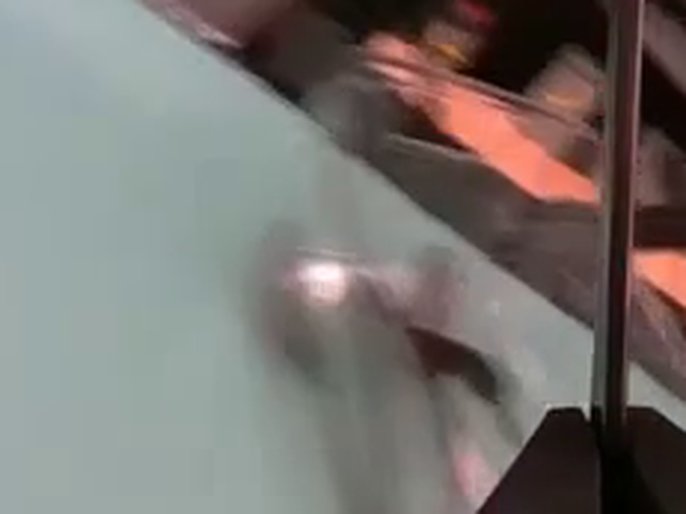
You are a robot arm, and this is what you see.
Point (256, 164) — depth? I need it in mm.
Maybe 467 mm.
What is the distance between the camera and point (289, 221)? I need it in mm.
Roughly 451 mm from the viewpoint.
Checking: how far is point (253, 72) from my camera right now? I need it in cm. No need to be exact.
Roughly 50 cm.
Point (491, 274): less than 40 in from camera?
yes
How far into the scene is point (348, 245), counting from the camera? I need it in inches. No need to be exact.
Roughly 18 in from the viewpoint.
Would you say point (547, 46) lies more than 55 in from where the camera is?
no
